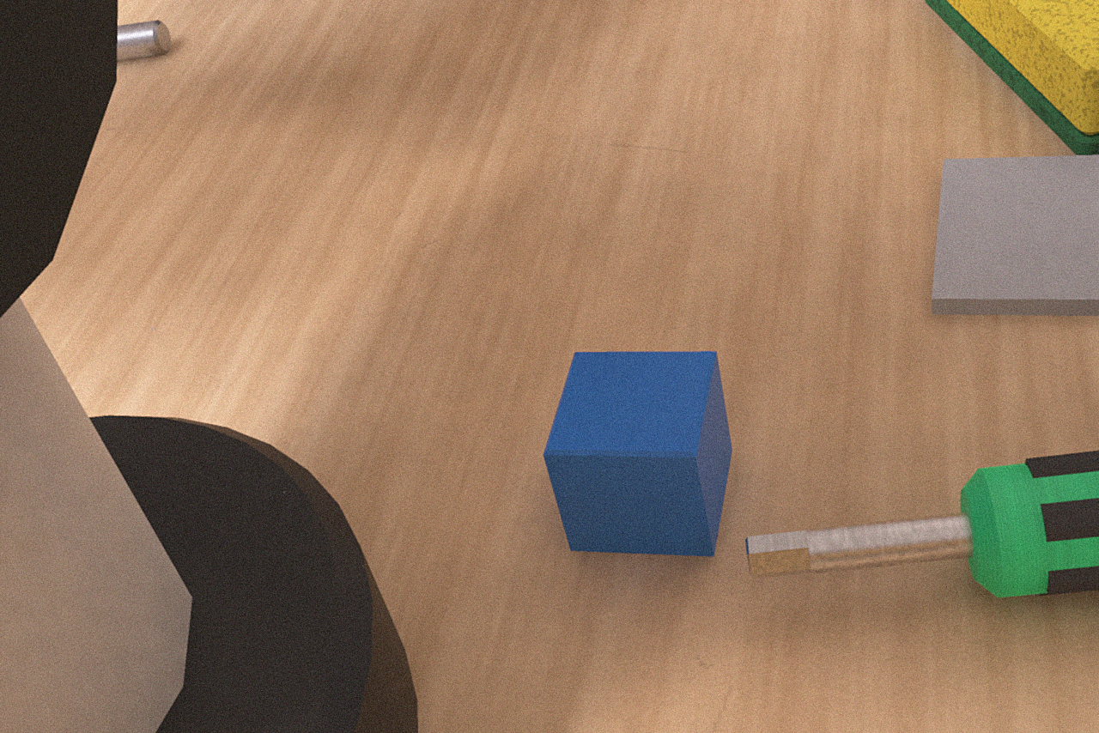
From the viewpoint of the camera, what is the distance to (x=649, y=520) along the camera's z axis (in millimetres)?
242

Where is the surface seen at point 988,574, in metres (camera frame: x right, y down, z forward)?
(0.069, 0.033, 0.217)

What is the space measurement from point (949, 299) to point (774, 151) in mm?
76

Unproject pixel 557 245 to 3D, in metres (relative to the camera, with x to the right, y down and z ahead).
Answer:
(0.002, -0.028, 0.326)

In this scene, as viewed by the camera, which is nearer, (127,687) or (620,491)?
(127,687)

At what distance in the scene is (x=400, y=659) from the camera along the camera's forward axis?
22.4 cm

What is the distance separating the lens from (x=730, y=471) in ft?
0.854

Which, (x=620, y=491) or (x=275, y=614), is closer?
(x=275, y=614)

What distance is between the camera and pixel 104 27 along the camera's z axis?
0.498ft

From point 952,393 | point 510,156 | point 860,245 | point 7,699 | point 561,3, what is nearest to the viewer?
point 7,699

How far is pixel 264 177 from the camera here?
1.239 feet

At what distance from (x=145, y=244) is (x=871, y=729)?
0.767 feet

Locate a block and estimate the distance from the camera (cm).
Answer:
(640, 452), 23.1 cm

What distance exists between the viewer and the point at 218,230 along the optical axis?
1.186 ft

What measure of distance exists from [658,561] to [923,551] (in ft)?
0.158

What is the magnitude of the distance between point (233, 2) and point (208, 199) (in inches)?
4.91

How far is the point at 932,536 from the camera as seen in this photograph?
0.221 m

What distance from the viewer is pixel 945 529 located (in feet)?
0.726
